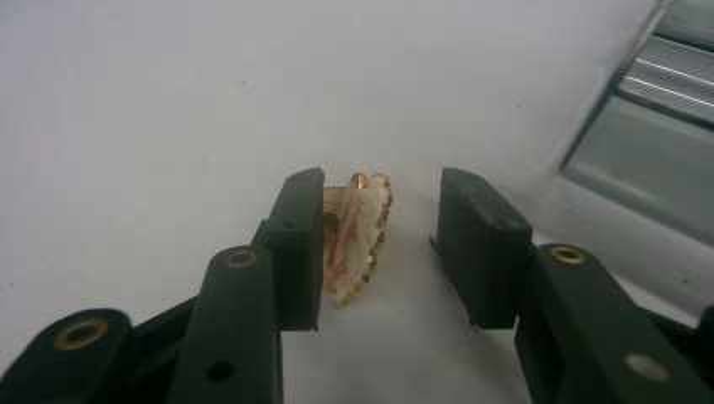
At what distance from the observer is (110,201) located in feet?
0.443

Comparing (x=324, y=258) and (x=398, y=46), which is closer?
(x=324, y=258)

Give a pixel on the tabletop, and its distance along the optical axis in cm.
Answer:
(169,101), 15.0 cm

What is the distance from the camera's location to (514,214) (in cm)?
7.5

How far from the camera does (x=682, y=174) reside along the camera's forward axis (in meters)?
0.103

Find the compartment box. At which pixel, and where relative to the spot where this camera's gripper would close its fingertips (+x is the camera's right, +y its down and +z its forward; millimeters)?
(647, 127), offset (79, -29, -3)

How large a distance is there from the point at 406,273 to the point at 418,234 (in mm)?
12

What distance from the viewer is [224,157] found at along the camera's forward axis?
13.4cm

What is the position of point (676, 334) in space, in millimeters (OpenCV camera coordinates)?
(53, 22, 60)

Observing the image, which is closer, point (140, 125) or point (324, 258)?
point (324, 258)

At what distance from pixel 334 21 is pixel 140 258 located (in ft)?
0.387

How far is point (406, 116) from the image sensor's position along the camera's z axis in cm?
12.7

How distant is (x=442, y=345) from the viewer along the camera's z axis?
97 mm

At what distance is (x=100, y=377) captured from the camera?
0.156 ft

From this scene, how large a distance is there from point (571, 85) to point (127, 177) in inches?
6.39

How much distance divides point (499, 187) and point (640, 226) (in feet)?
0.126

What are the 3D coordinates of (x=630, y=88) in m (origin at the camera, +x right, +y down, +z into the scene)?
(0.087, -0.036, 0.115)

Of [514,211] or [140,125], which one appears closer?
[514,211]

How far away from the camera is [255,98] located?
142mm
